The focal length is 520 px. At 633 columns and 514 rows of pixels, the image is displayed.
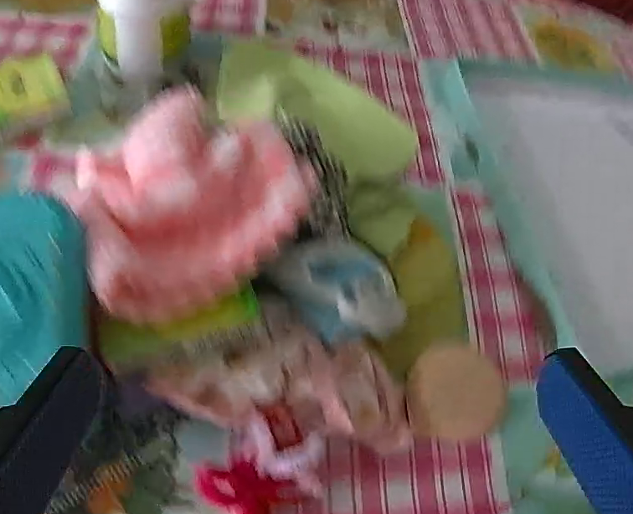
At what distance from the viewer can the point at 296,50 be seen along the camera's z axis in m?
0.345

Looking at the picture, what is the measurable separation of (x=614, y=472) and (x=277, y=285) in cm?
15.5

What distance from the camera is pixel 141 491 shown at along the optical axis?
193mm

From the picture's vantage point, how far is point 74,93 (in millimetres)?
289

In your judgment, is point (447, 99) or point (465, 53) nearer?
point (447, 99)

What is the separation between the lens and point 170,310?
0.559 feet

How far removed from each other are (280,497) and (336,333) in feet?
0.237

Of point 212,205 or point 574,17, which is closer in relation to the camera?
point 212,205

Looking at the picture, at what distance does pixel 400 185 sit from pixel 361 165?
0.026 meters

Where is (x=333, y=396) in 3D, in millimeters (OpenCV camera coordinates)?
(7, 55, 199)

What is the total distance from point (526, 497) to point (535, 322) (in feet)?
0.311

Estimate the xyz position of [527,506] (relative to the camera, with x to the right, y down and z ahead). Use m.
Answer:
(0.101, 0.123, 0.213)

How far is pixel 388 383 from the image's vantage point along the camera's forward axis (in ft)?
0.727

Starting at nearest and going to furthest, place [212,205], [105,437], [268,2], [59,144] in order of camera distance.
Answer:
[212,205] → [105,437] → [59,144] → [268,2]

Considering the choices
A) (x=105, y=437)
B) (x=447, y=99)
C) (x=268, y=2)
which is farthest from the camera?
(x=268, y=2)

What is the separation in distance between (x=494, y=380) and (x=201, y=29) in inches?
11.83

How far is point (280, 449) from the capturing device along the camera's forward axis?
18.3cm

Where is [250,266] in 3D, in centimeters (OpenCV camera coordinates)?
(-2.4, 0.4, 18.5)

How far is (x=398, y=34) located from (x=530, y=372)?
0.896 ft

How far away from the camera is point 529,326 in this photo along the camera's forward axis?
0.266m

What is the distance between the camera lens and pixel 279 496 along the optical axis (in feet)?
0.612

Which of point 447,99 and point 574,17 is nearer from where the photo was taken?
point 447,99

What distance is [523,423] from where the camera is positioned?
0.780 feet
